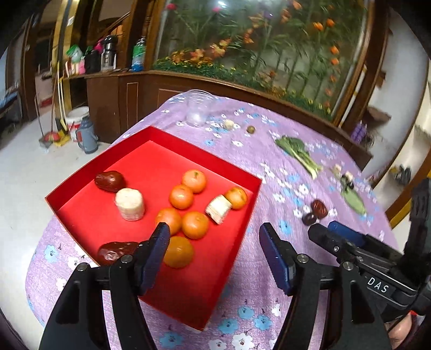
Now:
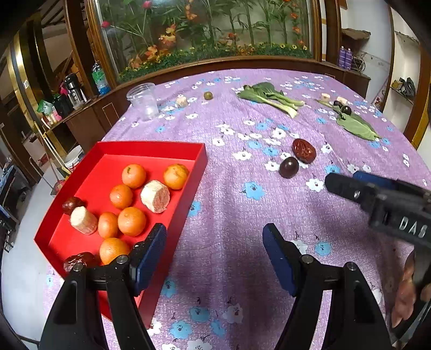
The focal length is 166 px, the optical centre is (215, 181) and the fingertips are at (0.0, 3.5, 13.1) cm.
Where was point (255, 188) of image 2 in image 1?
[287, 226]
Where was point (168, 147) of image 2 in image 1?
[228, 168]
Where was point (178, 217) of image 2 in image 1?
[240, 234]
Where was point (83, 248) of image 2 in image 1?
[118, 234]
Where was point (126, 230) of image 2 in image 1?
[193, 233]
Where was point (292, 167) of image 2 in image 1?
[312, 219]
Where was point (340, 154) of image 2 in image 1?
[340, 219]
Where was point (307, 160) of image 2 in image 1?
[320, 216]
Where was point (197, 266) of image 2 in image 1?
[246, 275]
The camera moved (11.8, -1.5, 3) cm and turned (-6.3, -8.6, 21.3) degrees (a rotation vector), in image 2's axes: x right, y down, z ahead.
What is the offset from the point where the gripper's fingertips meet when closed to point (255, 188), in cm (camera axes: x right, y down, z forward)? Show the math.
In image 1: (287, 226)
Lens distortion: too large to triangulate
Estimated depth ≈ 19.9 cm
Right of the camera ≈ 5.0 cm
Down from the camera ≈ 0.8 cm
From the fingertips = (right, down, depth) - fingertips = (5.0, 0.8, 19.9) - (0.0, 3.5, 13.1) = (5.0, -2.7, 6.8) cm
Between the fingers? no
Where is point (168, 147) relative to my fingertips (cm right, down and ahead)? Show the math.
In image 1: (228, 168)
Lens distortion: small
With the camera's turn undone = (228, 168) rotated by (6.3, 8.6, -21.3) degrees = (244, 141)
Parallax in x = 244 - 168 = 76 px
Pixels from centre = 244 - 215 = 29 px
Depth = (focal length * move right - pixels from centre * move ahead) / parallax = (166 * 11.8 - 29 * 3) / 76 = (1958.8 - 87) / 76 = 1871.8 / 76 = 24.6 cm
Right of the camera ≈ -7.2 cm
Down from the camera ≈ -5.3 cm
From the fingertips = (right, down, depth) - fingertips = (-7.2, -5.3, 24.6) - (0.0, 3.5, 13.1) = (-7.2, -8.8, 11.5) cm
Between the fingers? no
